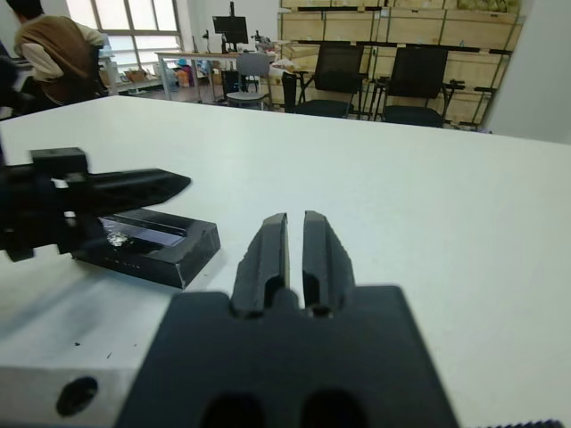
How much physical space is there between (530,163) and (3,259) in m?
0.73

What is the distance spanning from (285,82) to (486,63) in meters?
1.70

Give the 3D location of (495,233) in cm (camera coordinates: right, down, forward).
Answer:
(21.0, 0.5, 27.6)

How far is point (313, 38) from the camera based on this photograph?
279.8 centimetres

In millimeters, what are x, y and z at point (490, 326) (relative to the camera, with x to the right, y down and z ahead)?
(136, 68, 182)

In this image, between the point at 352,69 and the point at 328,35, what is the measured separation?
674 millimetres

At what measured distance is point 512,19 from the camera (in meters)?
2.00

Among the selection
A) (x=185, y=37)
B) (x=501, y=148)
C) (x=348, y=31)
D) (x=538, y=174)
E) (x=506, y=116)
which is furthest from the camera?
(x=185, y=37)

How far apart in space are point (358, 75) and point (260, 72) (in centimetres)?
98.3

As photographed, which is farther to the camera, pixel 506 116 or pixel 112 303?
pixel 506 116

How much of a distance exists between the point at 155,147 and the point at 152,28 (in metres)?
5.10

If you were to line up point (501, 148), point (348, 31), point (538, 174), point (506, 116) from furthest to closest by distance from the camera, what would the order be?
1. point (348, 31)
2. point (506, 116)
3. point (501, 148)
4. point (538, 174)

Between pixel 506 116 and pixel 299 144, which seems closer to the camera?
pixel 299 144

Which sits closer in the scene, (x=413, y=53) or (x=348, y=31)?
(x=413, y=53)

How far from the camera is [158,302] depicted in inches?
7.46

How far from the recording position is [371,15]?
246.3 cm

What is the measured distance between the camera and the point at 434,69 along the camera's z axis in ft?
7.19

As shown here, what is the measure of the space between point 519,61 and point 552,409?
2874mm

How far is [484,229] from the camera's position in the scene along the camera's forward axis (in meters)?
0.28

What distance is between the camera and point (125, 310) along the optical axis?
0.598 ft

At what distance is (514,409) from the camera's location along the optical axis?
13.9 cm

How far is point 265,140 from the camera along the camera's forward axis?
20.60 inches

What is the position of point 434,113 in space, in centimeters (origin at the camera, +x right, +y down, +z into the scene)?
(116.2, -95.8, 219.8)
